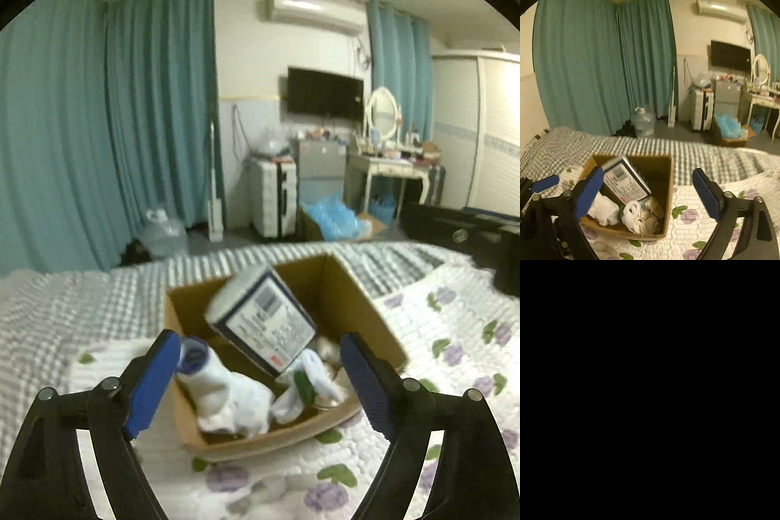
Query: Is the camera more than 0.2 m away from the grey checked sheet @ column 688, row 152? Yes or no?
Result: yes
Query: What distance separates the spot at column 560, row 170 from the camera?
Result: Depth: 0.39 m.
Query: Checking: how far is the spot at column 560, row 180 from my camera right now?
Result: The spot at column 560, row 180 sits about 0.35 m away.
Query: Is it more than 4 m from the camera to the spot at column 721, row 109? Yes or no?
Result: no
Query: Which of the spot at column 578, row 84 or the spot at column 641, row 112 is the shorter distance from the camera?
Result: The spot at column 578, row 84 is closer.
Query: Please report the distance between the lens and the spot at column 625, row 105.
Result: 2.15 m, roughly.
Query: Please estimate how far the grey checked sheet @ column 688, row 152 lies from the spot at column 721, row 109.
Result: That's roughly 1.41 m.
Query: Give the depth of the spot at column 684, row 84 relative to the camera.
Result: Roughly 1.85 m from the viewpoint.
